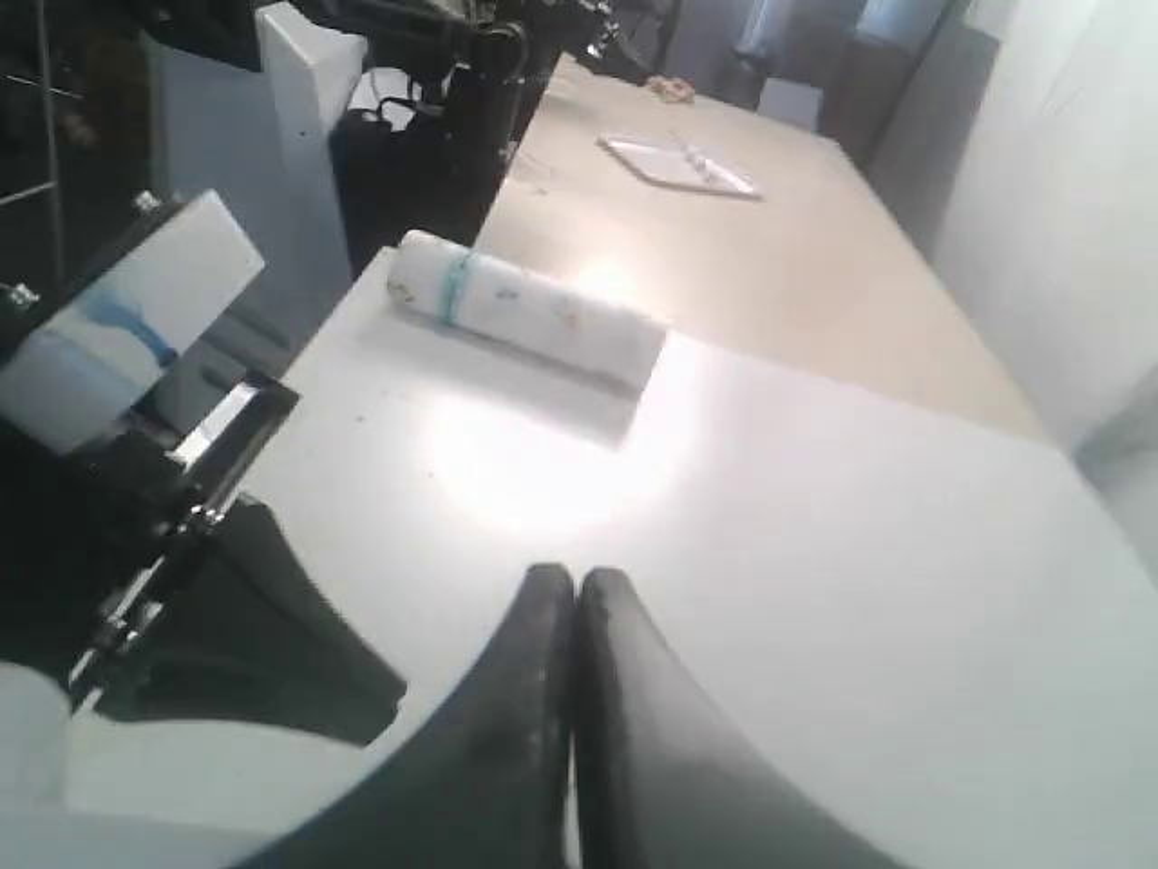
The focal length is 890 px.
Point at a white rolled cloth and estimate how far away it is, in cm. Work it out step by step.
Pixel: (529, 308)
Edges: (396, 264), (656, 359)
Size in pixels = √((656 − 396)² + (359 − 264)²) = 277 px
True size ≈ 23.8 cm
Depth = focal length × true size / size in pixels = 890 × 23.8 / 277 = 76.5 cm
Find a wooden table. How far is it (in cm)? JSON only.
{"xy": [760, 236], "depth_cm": 133.7}
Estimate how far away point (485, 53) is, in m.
1.04
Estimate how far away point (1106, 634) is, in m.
0.67
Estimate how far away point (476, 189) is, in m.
1.14
